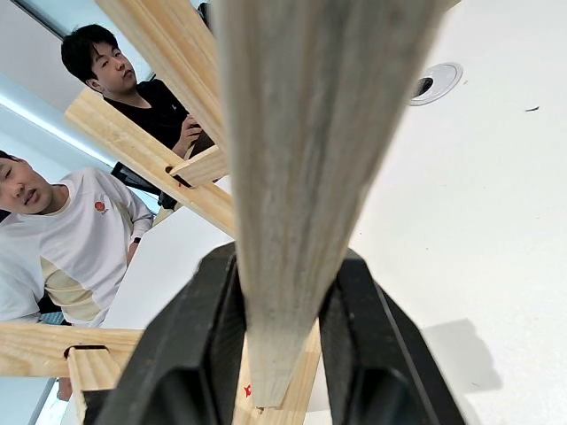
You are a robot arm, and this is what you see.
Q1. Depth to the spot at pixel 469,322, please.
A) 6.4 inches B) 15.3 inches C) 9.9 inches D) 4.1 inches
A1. A

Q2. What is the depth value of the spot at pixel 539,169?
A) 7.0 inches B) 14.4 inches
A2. A

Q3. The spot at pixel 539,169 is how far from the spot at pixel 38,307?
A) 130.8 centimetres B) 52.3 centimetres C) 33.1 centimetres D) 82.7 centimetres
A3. A

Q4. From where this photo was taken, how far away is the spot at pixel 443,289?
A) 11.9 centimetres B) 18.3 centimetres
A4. B

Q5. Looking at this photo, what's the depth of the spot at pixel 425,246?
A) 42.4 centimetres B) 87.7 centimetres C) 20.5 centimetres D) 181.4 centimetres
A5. C

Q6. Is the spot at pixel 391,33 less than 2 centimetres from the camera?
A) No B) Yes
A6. A

